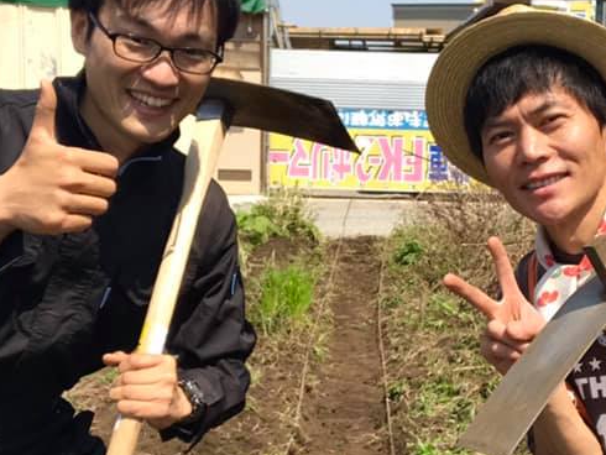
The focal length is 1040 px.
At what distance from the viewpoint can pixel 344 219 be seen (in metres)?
15.9

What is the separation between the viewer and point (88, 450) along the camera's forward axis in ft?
8.49

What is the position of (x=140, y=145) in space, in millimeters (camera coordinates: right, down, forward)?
(-366, -185, 2378)

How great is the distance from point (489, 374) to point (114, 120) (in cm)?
466

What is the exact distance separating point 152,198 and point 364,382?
5204mm

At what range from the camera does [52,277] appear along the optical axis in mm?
2305

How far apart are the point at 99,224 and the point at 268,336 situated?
215 inches

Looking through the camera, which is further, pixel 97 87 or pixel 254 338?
pixel 254 338

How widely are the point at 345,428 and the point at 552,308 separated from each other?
462 cm

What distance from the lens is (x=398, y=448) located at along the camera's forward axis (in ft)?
19.1

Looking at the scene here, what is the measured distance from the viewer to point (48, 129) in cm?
190

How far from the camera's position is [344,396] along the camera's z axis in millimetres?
7115

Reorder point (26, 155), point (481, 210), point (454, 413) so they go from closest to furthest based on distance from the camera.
point (26, 155) → point (454, 413) → point (481, 210)

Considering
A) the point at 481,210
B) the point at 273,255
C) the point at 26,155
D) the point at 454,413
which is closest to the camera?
the point at 26,155

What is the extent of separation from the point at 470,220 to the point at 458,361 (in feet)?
7.29

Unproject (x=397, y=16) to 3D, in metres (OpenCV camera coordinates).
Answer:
(2.90, -6.44, 31.93)

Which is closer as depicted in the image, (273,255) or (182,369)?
(182,369)

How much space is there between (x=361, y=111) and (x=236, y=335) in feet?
52.6

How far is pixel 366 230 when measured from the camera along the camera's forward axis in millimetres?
14955

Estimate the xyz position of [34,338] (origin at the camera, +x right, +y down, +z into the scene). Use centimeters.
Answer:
(-58, 24, 228)

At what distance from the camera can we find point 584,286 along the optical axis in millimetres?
1587

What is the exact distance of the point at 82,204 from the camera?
1.90m

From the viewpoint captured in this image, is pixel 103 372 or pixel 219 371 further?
pixel 103 372
